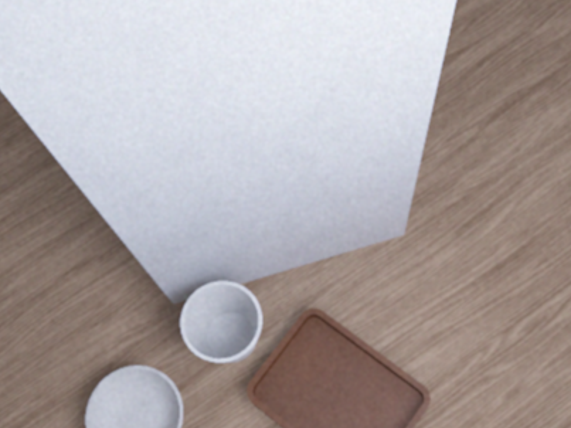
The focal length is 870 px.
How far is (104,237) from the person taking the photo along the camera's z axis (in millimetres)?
975

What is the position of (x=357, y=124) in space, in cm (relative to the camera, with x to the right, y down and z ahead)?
(5.4, -6.7, 64.1)

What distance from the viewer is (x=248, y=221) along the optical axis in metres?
0.771

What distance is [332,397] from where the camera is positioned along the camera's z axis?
900mm

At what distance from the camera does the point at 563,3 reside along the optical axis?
1035mm

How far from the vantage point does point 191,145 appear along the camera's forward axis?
59.5cm

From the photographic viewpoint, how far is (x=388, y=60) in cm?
56.1

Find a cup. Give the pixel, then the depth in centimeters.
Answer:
(221,322), 93.2 centimeters

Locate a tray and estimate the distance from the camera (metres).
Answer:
(339, 397), 0.900 metres

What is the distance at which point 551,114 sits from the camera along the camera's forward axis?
99.0 centimetres

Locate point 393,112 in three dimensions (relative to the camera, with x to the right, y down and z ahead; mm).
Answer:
(80, -75, 641)

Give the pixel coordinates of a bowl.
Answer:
[133, 415]

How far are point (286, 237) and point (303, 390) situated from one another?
172 mm

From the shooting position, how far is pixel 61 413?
3.004ft

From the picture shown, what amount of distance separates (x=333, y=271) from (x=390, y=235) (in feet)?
0.238
